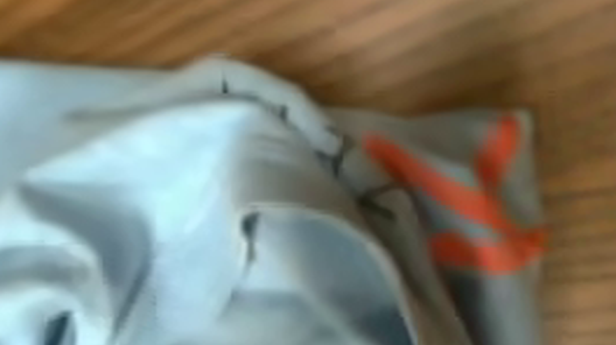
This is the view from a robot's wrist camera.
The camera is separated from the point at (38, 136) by two hundred thirty-one millimetres.
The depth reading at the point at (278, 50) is two hundred thirty-two millimetres.
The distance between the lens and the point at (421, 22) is two hundred nineteen millimetres.
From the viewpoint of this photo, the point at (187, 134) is one hundred eighty-seven millimetres away.
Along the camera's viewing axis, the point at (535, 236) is one hundred eighty-four millimetres out.
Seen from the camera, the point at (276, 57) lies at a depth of two hundred thirty-three millimetres.
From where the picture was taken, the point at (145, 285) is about one hundred ninety-four millimetres away.
